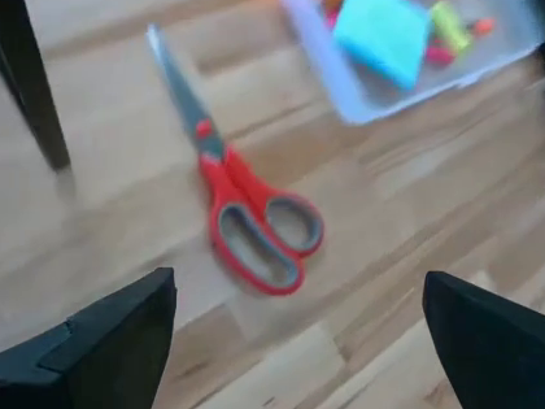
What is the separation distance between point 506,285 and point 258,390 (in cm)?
22.2

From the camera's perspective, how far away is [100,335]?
67mm

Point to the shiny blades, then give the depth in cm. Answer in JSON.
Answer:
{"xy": [179, 90], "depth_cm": 28.2}

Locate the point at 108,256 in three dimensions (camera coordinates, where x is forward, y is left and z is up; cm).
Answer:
(24.3, 9.6, -3.0)

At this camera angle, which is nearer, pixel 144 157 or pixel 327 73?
pixel 144 157

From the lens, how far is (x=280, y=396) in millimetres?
257

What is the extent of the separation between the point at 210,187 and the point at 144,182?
0.041 meters

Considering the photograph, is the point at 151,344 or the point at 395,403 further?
the point at 395,403

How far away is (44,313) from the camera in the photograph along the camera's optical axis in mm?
225

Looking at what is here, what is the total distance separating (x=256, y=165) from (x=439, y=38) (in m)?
0.217

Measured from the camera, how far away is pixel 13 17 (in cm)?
11.7

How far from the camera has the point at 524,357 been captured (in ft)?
0.234

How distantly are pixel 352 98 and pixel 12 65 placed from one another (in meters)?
0.224

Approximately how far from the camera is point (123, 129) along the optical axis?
0.264 meters

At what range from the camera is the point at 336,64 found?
298 millimetres

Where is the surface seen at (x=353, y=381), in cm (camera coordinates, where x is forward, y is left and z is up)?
(27.5, -5.4, -11.7)

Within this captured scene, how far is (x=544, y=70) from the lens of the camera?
0.422 meters

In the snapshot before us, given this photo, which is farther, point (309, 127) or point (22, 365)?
point (309, 127)
